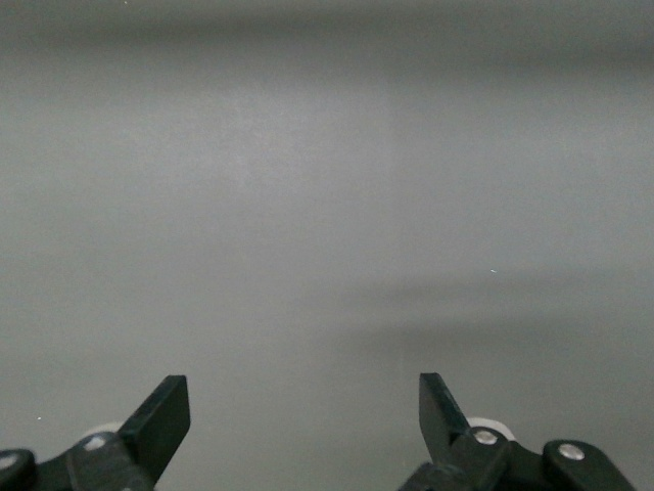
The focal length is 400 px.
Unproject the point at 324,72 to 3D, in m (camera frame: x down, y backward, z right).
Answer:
(-0.240, -0.534, -0.008)

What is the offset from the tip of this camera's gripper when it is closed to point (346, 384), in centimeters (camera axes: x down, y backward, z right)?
(13.8, -42.8, 3.5)

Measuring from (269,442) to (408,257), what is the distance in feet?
1.16

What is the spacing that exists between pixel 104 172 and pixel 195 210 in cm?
13.9

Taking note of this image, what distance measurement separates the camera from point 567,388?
586 millimetres

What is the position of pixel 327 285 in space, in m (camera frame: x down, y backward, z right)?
(0.052, -0.573, -0.004)

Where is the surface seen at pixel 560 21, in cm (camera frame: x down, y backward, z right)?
(-30.1, -51.9, 30.4)

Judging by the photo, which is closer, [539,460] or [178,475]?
[539,460]

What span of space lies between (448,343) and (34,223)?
62.7cm

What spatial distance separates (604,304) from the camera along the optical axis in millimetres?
568

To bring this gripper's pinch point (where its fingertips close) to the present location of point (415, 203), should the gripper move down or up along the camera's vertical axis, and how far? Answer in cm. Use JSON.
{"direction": "up", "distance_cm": 12.8}

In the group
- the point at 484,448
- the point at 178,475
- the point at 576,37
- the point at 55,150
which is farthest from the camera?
the point at 178,475

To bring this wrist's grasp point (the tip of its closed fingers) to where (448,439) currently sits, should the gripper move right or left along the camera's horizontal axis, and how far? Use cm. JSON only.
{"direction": "right", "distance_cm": 4.5}

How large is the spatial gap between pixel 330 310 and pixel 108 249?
0.34 m

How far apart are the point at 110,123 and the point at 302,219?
0.982ft

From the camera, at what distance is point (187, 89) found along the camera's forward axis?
54.0 centimetres

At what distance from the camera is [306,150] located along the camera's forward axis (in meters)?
0.55

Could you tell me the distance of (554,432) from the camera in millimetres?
596

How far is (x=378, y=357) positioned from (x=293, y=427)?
17.0 centimetres

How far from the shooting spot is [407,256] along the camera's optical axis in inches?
22.22

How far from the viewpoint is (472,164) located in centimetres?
54.6

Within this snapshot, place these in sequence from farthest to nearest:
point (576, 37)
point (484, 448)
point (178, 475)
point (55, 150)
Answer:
point (178, 475), point (55, 150), point (576, 37), point (484, 448)

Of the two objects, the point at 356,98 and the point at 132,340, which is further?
the point at 132,340

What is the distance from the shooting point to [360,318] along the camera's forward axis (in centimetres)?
57.8

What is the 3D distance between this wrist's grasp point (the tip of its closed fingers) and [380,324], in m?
0.42

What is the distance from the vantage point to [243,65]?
535mm

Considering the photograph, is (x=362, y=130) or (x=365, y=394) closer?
(x=362, y=130)
